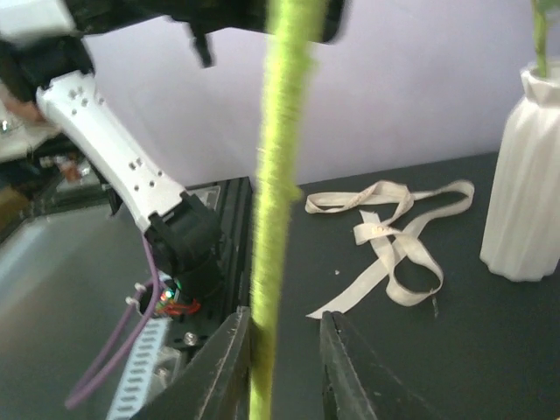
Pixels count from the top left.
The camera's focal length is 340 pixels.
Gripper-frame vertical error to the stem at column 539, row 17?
A correction of 0.09 m up.
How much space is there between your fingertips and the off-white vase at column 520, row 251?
0.40 m away.
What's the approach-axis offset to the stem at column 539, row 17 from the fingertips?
Looks like 0.28 m.
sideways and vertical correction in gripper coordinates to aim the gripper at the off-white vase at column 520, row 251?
It's 0.27 m to the right and 0.14 m down.
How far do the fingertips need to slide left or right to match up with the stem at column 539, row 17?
That's 0.22 m to the right.
